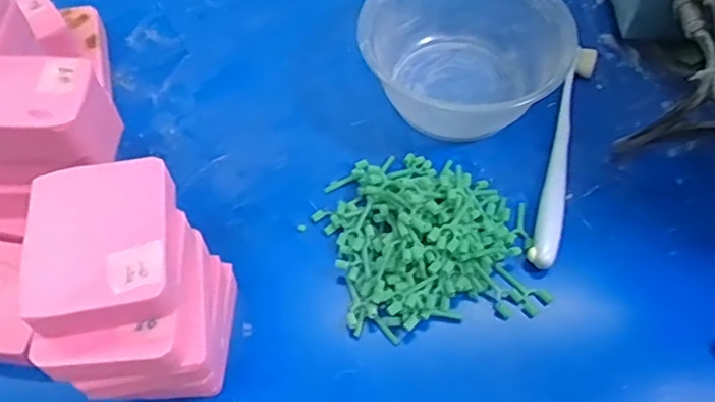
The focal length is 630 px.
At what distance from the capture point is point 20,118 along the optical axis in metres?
0.301

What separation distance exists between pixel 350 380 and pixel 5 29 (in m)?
0.265

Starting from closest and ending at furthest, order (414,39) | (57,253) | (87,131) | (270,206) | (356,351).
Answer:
(57,253)
(87,131)
(356,351)
(270,206)
(414,39)

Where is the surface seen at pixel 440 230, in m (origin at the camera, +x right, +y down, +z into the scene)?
(0.047, 0.016, 0.357)

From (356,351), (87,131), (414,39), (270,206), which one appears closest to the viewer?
(87,131)

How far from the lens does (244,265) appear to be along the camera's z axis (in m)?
0.379

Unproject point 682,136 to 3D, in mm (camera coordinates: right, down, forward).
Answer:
(215, -43, 418)

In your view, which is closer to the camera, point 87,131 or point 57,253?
point 57,253

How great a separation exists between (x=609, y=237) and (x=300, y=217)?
0.621ft

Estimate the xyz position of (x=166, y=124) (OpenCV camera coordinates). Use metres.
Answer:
(-0.132, -0.053, 0.438)

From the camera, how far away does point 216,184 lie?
0.410m

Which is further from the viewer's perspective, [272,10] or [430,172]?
[272,10]

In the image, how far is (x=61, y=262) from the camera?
0.254 m

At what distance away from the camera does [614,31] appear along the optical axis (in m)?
0.466

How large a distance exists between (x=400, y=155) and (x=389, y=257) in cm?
9.0

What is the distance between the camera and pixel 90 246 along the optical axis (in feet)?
0.846

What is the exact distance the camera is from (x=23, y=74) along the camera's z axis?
1.026 feet

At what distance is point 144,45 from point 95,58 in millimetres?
47

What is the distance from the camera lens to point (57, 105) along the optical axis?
0.304 meters

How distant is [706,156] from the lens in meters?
0.413

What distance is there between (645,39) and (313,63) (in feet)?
0.790

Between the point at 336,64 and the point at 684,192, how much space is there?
25.3 cm

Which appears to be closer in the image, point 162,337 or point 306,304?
point 162,337
